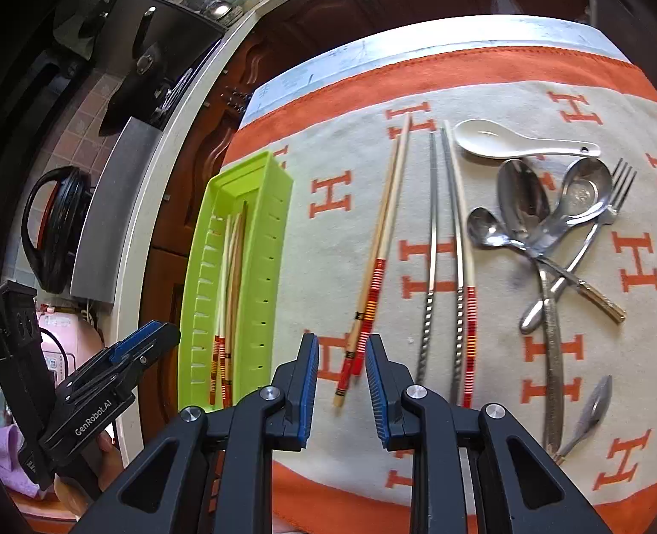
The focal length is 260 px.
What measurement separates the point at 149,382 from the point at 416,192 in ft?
1.584

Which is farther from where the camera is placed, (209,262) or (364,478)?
(209,262)

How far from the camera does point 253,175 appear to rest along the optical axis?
28.4 cm

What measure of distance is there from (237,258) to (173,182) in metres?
0.266

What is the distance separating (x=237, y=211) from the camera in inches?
12.60

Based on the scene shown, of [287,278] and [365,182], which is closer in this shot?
[365,182]

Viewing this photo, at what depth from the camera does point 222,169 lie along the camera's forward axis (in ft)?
1.254

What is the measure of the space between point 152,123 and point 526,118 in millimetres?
683

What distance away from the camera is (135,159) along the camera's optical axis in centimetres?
36.6

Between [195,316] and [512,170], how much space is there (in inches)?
13.26

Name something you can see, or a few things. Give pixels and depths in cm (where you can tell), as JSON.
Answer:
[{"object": "fork", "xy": [609, 214]}, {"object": "white spoon", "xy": [520, 145], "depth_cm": 14.6}, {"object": "black kettle", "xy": [54, 230]}]

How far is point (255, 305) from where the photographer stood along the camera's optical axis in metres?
0.223

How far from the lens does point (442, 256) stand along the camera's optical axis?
0.174 m

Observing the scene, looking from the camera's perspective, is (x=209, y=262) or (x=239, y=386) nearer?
(x=239, y=386)

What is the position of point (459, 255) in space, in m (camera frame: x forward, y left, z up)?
(0.165, -0.090, 0.009)

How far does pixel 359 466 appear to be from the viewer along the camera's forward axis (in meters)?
0.163

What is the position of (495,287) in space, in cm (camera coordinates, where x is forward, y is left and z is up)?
(14.8, -11.1, -1.2)

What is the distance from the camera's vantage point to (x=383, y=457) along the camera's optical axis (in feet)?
0.514
